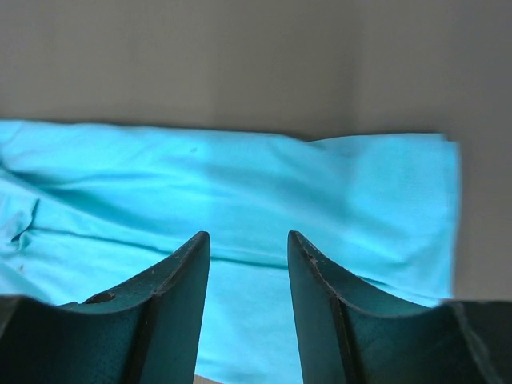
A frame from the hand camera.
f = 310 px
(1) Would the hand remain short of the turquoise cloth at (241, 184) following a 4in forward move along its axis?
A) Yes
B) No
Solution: B) No
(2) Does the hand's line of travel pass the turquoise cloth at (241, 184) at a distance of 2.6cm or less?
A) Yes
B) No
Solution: B) No
